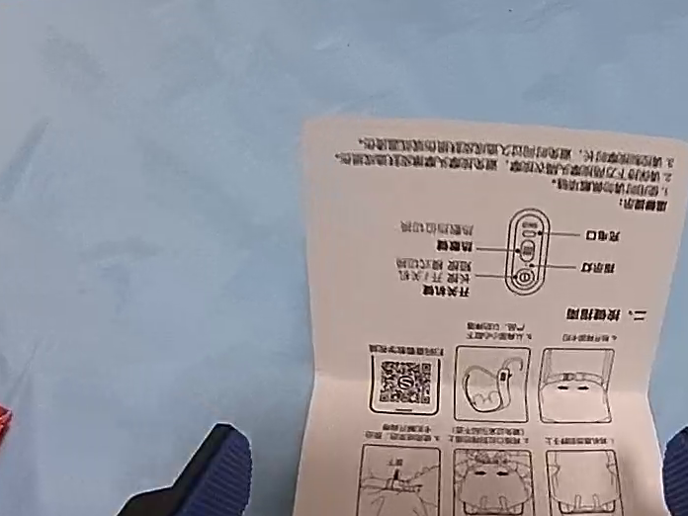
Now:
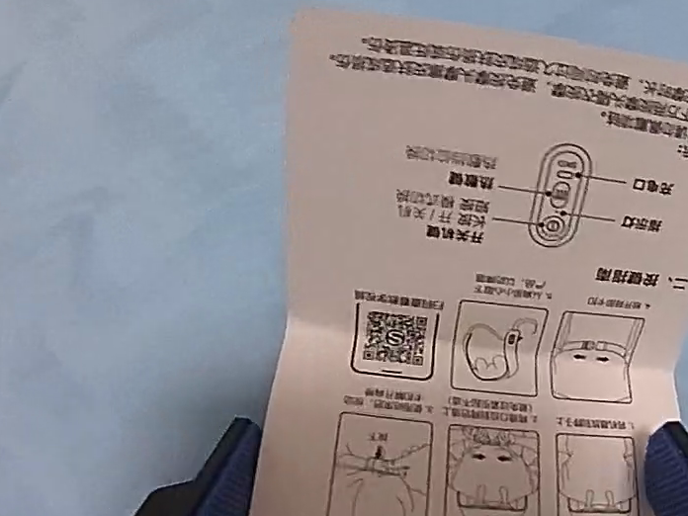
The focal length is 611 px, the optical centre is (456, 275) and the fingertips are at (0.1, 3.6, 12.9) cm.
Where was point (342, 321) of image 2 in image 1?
[360, 371]
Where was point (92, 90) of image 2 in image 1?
[121, 140]
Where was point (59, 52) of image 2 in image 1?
[87, 104]
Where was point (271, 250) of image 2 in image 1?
[296, 298]
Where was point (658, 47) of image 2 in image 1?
[600, 119]
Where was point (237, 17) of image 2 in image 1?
[252, 75]
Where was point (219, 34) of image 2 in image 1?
[237, 91]
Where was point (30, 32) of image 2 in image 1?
[57, 82]
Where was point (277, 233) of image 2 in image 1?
[299, 288]
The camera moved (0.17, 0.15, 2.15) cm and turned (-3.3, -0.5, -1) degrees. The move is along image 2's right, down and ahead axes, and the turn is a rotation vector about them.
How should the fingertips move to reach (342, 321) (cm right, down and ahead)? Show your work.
Match in image 1: (360, 371)
Lens distortion: small
Corrected for the turn = (360, 371) rotated by (3.3, 0.5, 1) degrees = (365, 333)
Disparity in x = 365 - 342 = 23 px
Pixels from centre = 365 - 456 = -91 px
Depth = (focal length × move right - pixels from centre × move ahead) / disparity = (611 × 0.17 - (-91) × 2.15) / 23 = (103.87 - (-195.65)) / 23 = 299.52 / 23 = 13.0 cm
Right of the camera = (x - centre x) × depth / focal length = (342 - 456) × 13.0 / 611 = -2.4 cm
Down from the camera = (y - centre y) × depth / focal length = (321 - 275) × 13.0 / 611 = 1.0 cm
Offset = (right, down, depth) - fingertips = (-2.4, 1.0, 13.0) - (0.1, 3.6, 12.9) = (-2.5, -2.6, 0.1) cm
If I closed now, would that point be between the fingertips? no
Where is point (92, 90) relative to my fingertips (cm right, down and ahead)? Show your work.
Match in image 1: (121, 140)
Lens distortion: too large to triangulate
Depth by eye ≈ 18.5 cm
Right of the camera ≈ -13.2 cm
Down from the camera ≈ -6.7 cm
Offset = (right, down, depth) - fingertips = (-13.2, -6.7, 18.5) - (0.1, 3.6, 12.9) = (-13.3, -10.3, 5.6) cm
If I closed now, would that point be between the fingertips? no
